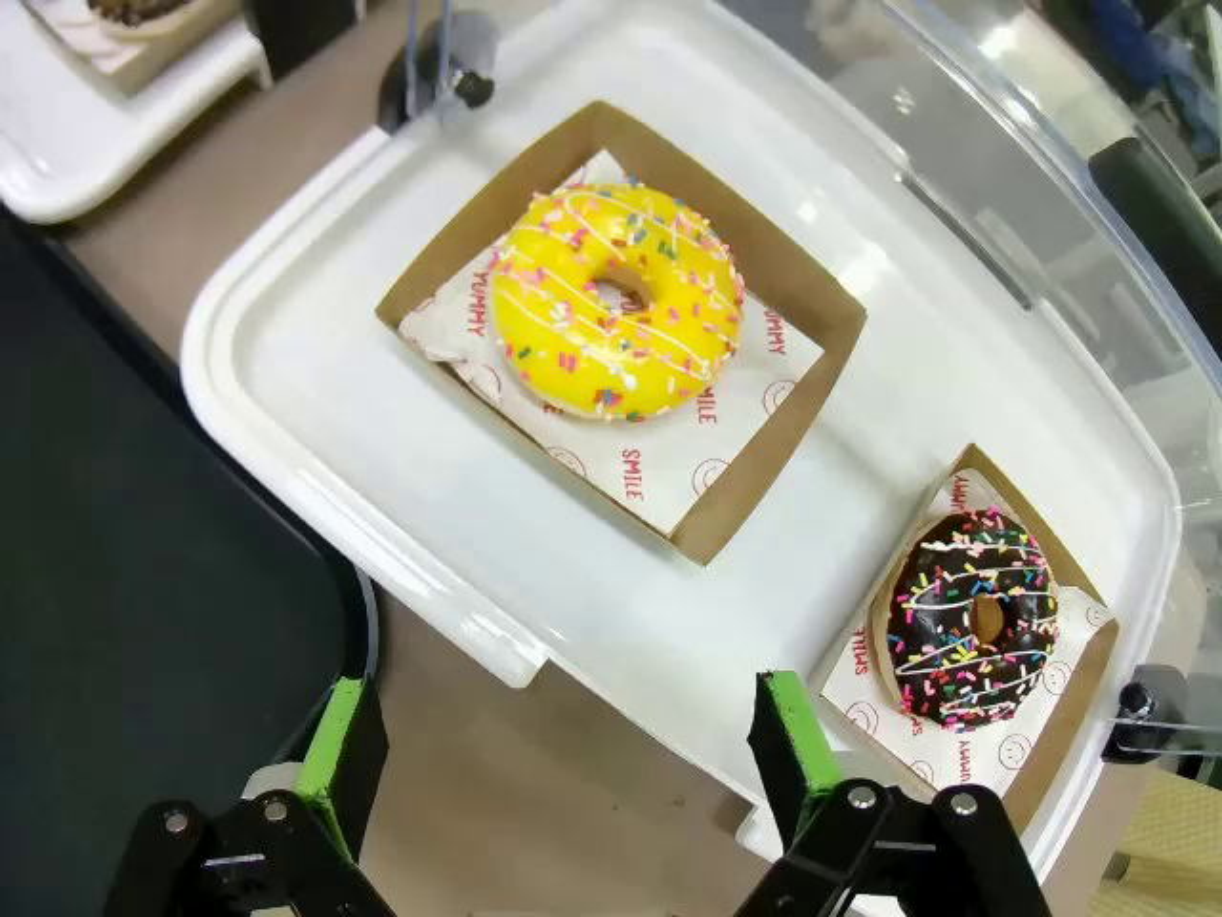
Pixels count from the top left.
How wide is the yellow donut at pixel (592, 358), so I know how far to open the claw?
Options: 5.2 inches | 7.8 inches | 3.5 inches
3.5 inches
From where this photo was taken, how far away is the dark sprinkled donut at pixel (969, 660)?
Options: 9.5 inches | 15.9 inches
9.5 inches
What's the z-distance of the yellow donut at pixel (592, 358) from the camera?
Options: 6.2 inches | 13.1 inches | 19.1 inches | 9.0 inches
9.0 inches
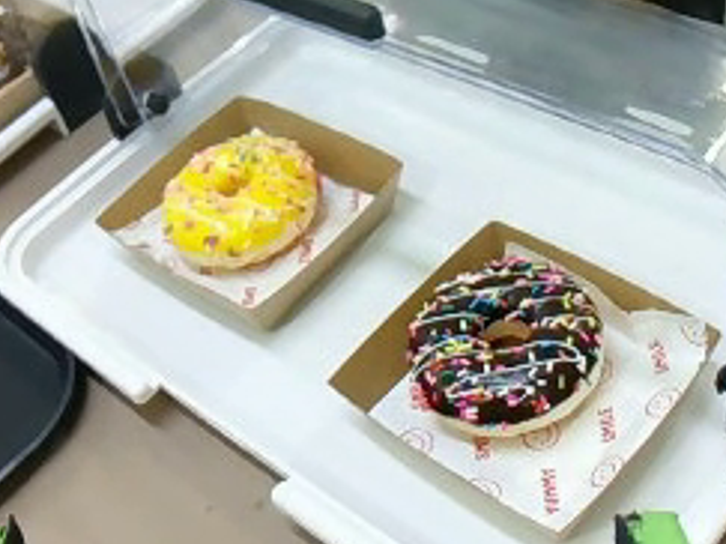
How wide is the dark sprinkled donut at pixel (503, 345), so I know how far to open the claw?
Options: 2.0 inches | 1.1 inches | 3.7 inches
3.7 inches
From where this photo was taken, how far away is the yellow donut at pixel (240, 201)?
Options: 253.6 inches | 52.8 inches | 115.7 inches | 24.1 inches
24.1 inches
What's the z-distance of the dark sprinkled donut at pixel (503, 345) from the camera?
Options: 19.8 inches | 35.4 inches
19.8 inches
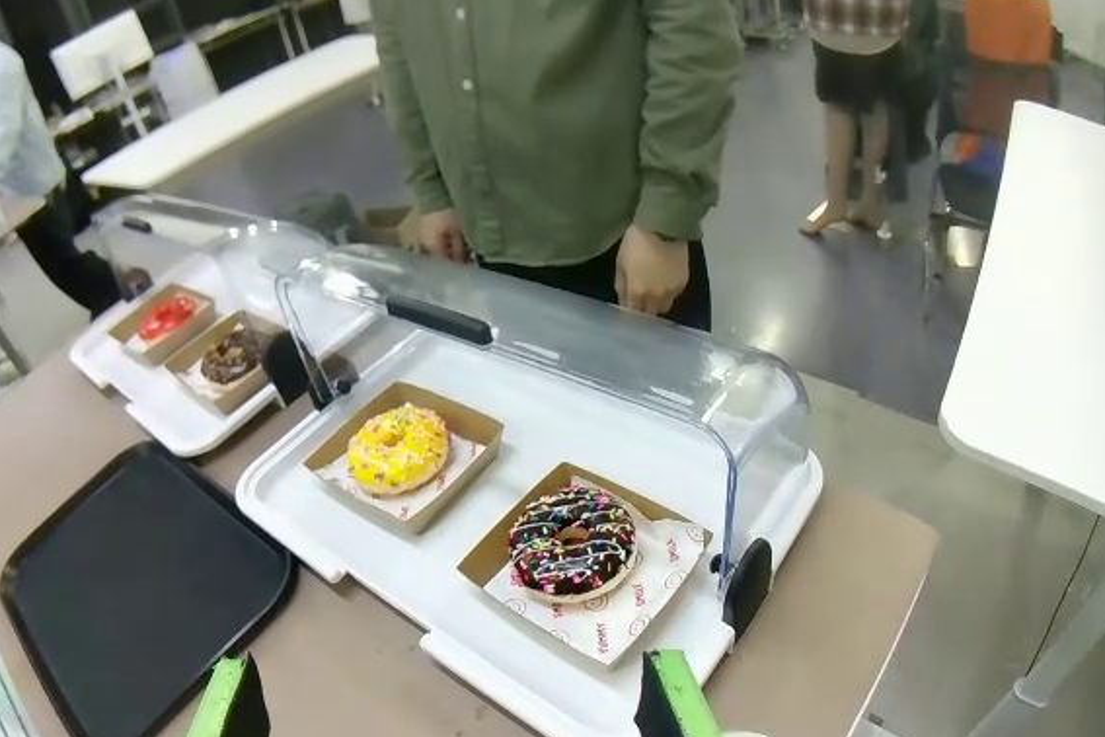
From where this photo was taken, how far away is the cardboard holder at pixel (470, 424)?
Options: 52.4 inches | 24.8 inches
24.8 inches
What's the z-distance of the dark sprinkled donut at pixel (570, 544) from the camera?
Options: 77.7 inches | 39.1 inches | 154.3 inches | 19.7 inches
19.7 inches
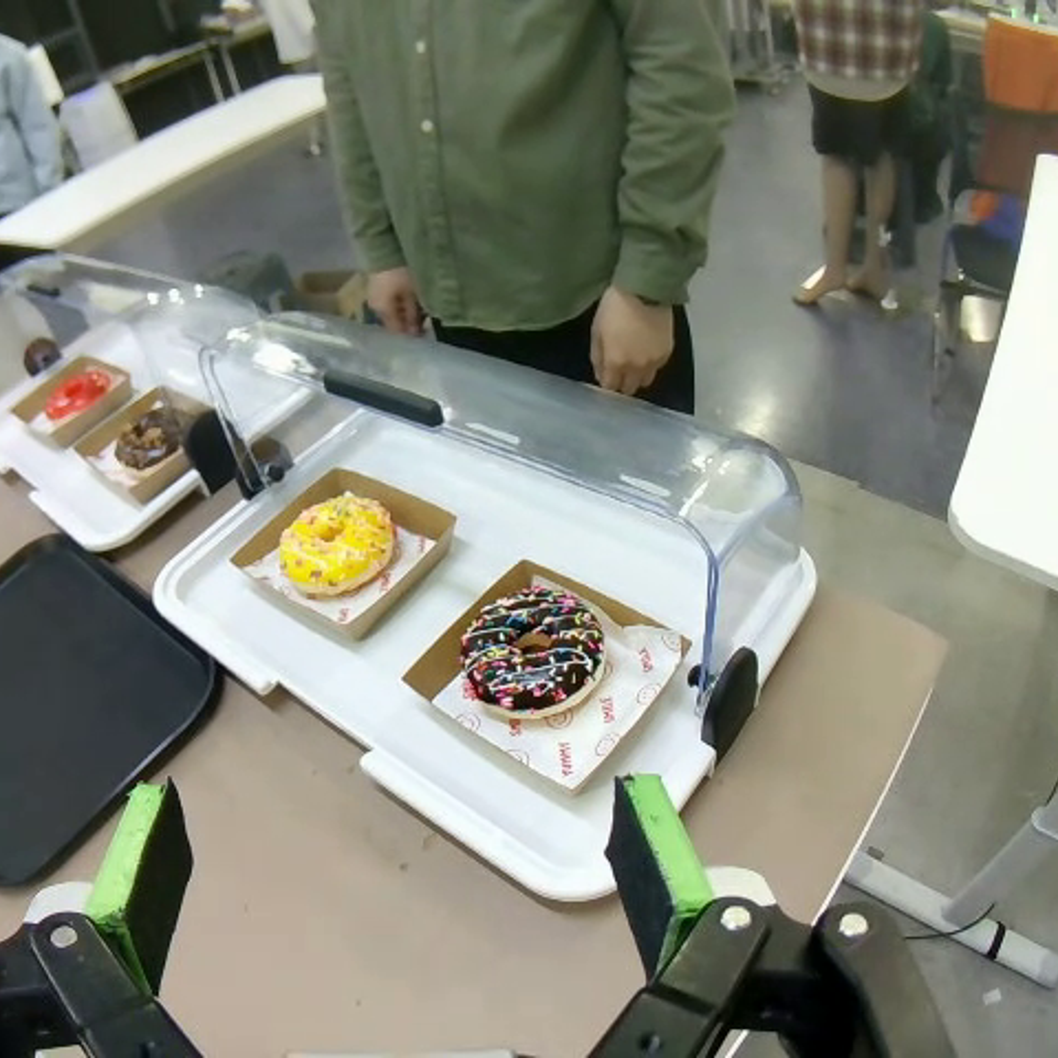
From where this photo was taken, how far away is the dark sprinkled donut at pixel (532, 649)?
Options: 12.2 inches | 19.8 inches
19.8 inches
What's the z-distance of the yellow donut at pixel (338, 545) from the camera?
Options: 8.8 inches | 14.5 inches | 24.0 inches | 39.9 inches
24.0 inches
